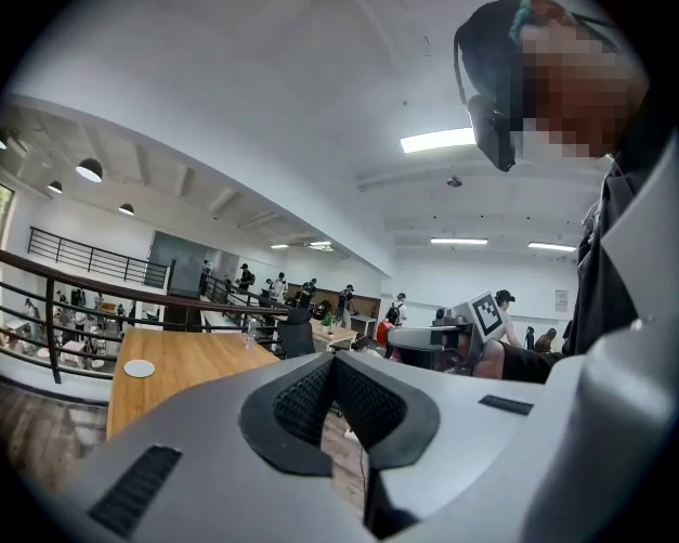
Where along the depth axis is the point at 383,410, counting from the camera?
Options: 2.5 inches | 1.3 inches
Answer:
2.5 inches
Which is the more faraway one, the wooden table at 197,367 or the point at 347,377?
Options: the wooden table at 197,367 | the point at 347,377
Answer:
the wooden table at 197,367
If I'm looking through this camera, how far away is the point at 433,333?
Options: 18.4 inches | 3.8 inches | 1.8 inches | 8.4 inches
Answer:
8.4 inches
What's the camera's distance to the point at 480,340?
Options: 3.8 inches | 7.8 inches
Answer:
7.8 inches
